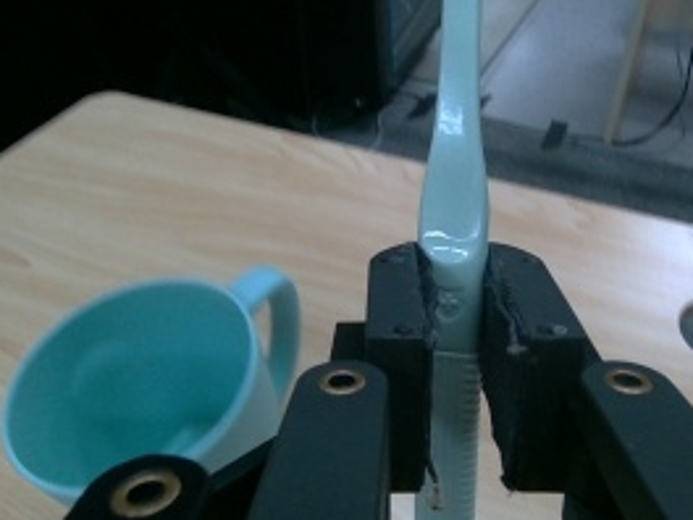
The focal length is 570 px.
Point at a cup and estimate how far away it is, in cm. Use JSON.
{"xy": [132, 403], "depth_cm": 24.8}
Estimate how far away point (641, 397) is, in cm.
6.7
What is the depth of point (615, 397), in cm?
6.7
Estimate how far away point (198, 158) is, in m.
0.455
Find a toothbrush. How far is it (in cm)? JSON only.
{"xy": [452, 211], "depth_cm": 9.6}
